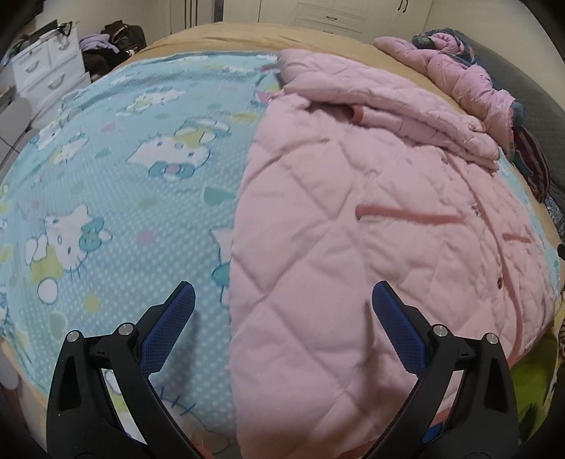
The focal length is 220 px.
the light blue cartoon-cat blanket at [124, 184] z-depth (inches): 6.8
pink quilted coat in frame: True
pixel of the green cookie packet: No green cookie packet visible
